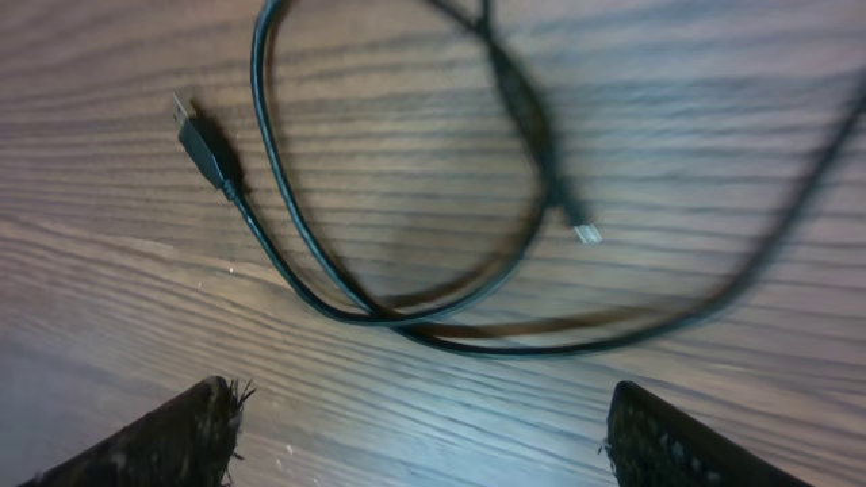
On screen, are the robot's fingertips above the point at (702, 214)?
no
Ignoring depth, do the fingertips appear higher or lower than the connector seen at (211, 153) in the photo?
lower
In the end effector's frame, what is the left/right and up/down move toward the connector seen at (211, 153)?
left: 3.6 inches, up: 1.1 inches
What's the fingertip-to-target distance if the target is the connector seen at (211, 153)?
5.6 inches
